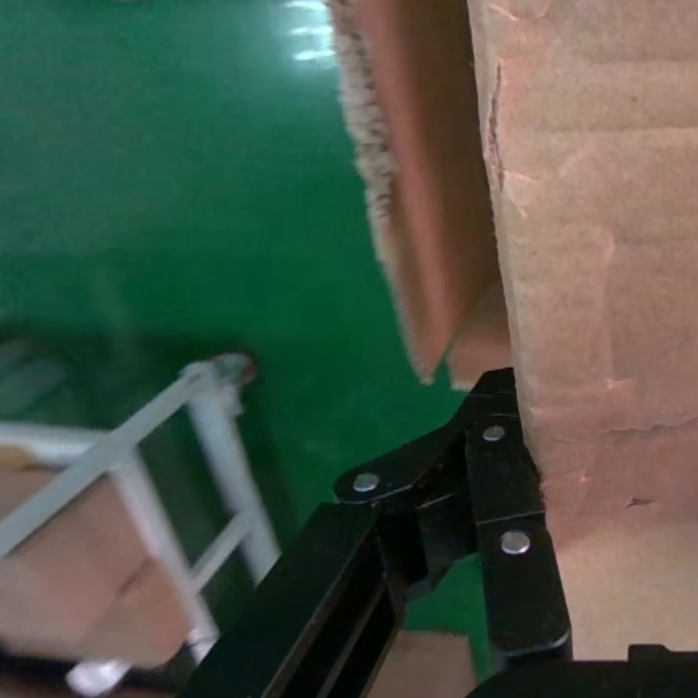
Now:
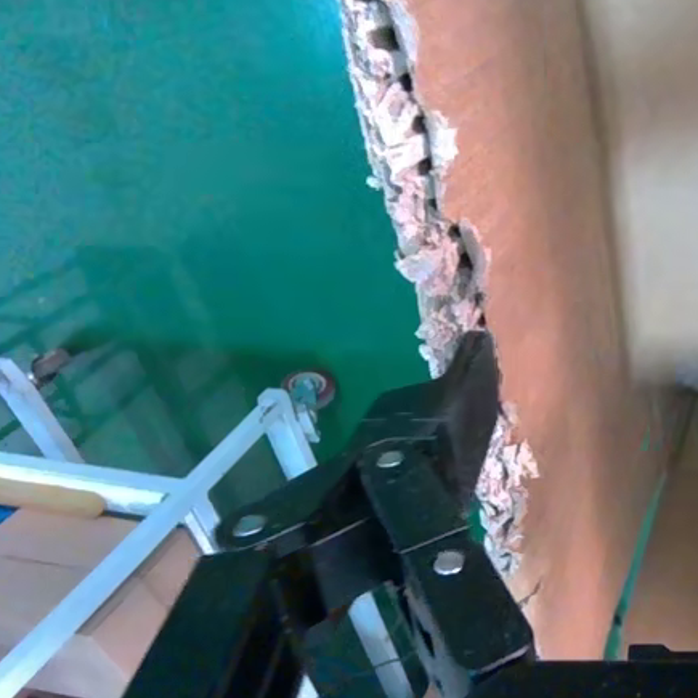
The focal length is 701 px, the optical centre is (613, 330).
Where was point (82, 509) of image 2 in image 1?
[7, 463]
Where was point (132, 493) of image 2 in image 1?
[59, 445]
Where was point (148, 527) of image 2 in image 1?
[73, 475]
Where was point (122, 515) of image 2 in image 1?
[44, 468]
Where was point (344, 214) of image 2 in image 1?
[269, 204]
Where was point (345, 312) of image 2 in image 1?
[267, 296]
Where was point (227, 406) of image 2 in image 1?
[146, 395]
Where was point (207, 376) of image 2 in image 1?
[129, 364]
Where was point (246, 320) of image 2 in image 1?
[171, 306]
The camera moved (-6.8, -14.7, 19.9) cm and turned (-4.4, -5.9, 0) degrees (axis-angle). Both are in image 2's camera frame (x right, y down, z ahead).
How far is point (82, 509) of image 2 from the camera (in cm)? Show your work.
Same point in image 1: (7, 463)
Lens distortion: too large to triangulate
Estimated depth ≈ 108.0 cm
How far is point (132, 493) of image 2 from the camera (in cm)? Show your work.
Same point in image 1: (59, 445)
Lens distortion: too large to triangulate
Estimated depth ≈ 104.8 cm
